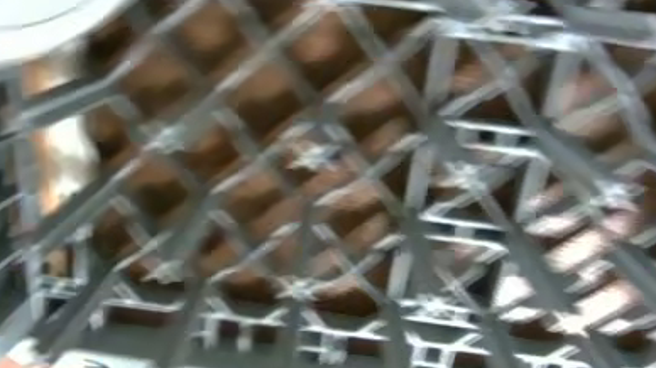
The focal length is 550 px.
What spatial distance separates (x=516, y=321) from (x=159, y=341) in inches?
8.10

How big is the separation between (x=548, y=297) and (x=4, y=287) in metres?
0.27

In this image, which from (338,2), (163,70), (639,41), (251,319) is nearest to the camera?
(639,41)

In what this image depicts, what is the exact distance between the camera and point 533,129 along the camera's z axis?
0.865ft

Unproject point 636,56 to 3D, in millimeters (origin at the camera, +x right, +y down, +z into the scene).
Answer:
(139, -58, 259)

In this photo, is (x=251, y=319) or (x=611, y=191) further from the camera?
(x=251, y=319)

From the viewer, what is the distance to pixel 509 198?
0.941 ft

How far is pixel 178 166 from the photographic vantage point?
0.922 feet

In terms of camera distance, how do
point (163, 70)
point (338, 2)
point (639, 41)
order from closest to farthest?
point (639, 41) < point (338, 2) < point (163, 70)

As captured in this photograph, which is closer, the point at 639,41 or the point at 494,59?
the point at 639,41

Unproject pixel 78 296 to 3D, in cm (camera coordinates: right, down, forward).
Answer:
(-12.6, 5.7, 26.6)

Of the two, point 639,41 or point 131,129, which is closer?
point 639,41

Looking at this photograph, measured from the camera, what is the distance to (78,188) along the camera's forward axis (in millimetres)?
271

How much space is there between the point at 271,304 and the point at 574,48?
20.0cm

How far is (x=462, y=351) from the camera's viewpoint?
0.32 metres

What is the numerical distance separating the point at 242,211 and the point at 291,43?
0.309 feet

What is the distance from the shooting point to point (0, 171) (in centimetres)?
26.6

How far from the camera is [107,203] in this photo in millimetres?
268

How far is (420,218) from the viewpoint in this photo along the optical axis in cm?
27.8

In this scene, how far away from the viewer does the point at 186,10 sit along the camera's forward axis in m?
0.25

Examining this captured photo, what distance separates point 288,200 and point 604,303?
0.19 metres

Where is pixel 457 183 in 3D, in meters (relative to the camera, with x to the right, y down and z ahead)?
(0.064, 0.000, 0.279)

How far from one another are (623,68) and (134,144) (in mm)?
237
